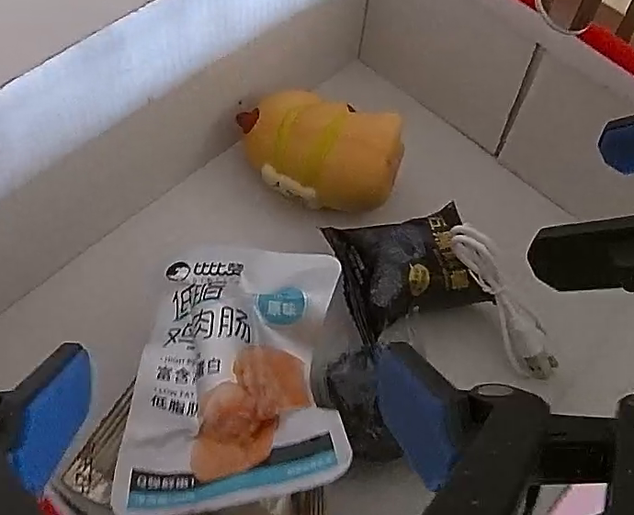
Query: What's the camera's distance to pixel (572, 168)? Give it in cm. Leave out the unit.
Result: 32.1
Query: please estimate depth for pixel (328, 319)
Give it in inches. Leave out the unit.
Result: 11.6
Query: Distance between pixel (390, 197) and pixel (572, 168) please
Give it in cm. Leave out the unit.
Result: 9.2
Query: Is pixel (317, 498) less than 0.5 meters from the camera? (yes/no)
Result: yes
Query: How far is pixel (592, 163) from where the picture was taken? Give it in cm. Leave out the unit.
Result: 30.9
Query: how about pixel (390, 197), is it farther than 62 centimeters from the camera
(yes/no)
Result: no
